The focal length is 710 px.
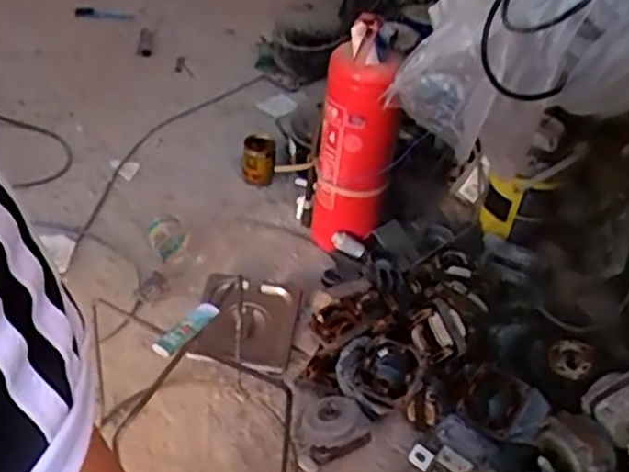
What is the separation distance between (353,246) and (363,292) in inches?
3.67

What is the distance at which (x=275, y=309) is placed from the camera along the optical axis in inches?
45.33

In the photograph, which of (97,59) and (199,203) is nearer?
(199,203)

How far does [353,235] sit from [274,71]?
0.65 meters

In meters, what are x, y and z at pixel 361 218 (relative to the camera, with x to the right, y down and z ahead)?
(0.081, -0.031, 1.229)

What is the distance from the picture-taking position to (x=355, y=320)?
111.2 centimetres

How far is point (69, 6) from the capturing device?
1.89m

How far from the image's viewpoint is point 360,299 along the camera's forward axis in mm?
1178

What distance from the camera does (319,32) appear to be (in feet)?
5.45

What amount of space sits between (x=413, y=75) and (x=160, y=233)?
0.61 meters

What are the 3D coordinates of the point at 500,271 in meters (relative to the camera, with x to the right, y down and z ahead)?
(0.324, 0.061, 1.237)

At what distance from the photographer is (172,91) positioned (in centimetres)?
167.8

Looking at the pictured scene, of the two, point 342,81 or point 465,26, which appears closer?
point 465,26

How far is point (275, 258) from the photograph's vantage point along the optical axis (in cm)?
127.2

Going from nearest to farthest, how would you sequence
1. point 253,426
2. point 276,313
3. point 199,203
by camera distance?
point 253,426
point 276,313
point 199,203

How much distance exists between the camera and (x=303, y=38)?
1.66 metres

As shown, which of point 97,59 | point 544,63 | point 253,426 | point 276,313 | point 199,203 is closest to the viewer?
point 544,63

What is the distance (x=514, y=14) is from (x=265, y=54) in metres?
1.10

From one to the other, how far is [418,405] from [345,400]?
10.5 cm

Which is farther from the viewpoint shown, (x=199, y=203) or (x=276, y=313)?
(x=199, y=203)

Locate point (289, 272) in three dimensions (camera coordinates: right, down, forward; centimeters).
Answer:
(-4.3, 6.3, 124.1)

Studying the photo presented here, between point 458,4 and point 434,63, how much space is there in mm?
67

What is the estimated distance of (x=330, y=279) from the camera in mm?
1227
